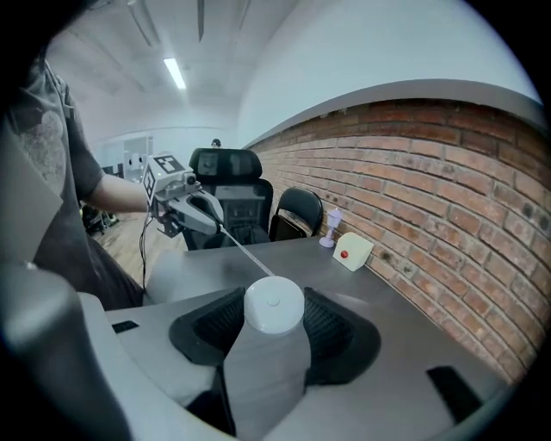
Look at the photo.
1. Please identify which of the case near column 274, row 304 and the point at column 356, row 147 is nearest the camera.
The case near column 274, row 304.
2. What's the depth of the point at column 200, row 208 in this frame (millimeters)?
250 millimeters.
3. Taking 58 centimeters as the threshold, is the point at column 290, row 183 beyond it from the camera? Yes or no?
Yes.
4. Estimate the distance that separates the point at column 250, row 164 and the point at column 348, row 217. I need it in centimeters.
55.7 centimeters.
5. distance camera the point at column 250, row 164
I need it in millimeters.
629 millimeters.
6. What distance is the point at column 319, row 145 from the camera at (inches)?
28.0 inches.
